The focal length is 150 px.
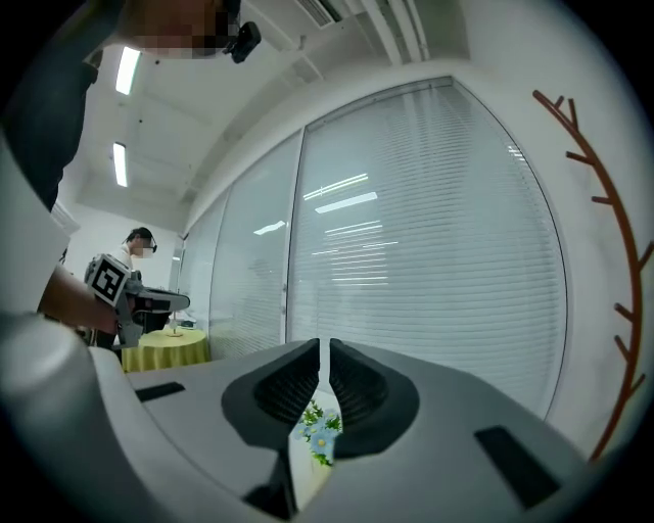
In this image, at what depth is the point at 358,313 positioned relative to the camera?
492 millimetres

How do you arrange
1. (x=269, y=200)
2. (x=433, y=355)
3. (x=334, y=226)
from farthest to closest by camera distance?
1. (x=269, y=200)
2. (x=334, y=226)
3. (x=433, y=355)

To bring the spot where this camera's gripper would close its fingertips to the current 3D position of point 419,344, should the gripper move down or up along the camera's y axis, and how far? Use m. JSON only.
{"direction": "down", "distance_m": 0.190}

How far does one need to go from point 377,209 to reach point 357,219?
0.08 metres

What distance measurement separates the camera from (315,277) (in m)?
0.60

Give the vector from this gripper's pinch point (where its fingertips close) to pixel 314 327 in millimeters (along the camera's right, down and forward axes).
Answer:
(-47, 210, 470)

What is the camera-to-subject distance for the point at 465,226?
1.144 ft

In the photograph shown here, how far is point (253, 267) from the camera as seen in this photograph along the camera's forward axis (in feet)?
2.75

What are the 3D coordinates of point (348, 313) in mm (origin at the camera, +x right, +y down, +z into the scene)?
(71, 180, 510)

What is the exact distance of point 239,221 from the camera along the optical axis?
1.03 m

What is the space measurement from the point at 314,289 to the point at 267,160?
1017mm

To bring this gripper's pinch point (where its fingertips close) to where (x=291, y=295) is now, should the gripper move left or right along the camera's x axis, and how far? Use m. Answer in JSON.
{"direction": "left", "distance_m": 0.152}

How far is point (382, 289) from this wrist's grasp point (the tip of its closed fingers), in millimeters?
397

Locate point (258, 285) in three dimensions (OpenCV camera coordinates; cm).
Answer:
(-38.2, 13.6, 79.4)

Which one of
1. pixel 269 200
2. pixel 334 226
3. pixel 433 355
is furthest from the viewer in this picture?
pixel 269 200

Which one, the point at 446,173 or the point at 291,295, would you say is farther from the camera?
the point at 291,295

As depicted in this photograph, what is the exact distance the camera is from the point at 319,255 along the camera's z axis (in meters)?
0.61

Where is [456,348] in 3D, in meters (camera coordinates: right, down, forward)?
(0.353, 0.243, 0.317)

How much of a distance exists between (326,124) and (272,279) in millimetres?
913

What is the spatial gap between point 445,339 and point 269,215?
3.130 feet

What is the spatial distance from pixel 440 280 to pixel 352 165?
54.3 centimetres

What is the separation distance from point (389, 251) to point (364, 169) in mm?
350

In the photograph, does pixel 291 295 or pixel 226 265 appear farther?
pixel 226 265

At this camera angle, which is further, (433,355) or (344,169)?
(344,169)

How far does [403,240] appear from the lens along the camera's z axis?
446mm

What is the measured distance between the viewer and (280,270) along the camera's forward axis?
0.71 m

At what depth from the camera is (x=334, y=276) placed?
22.00 inches
